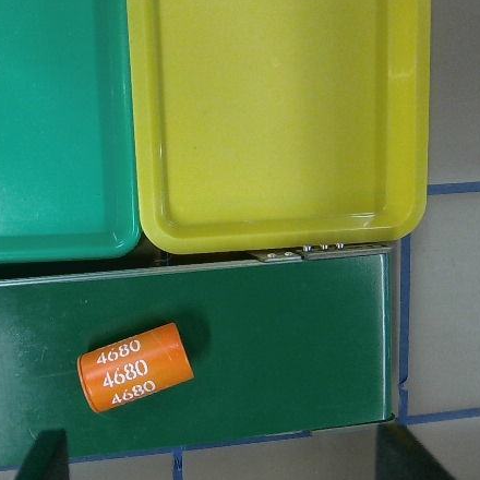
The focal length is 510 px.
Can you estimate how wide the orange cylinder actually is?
About 5 cm.
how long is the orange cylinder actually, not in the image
I'd guess 8 cm.
